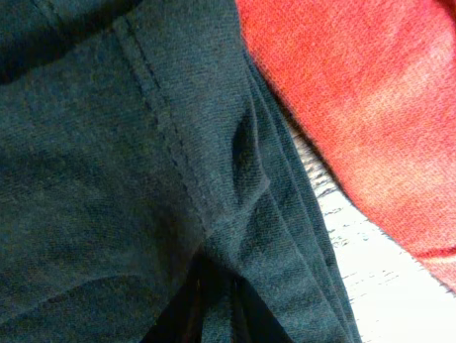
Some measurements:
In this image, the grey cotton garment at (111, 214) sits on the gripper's left.
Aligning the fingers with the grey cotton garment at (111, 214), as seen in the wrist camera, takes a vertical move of one inch up.
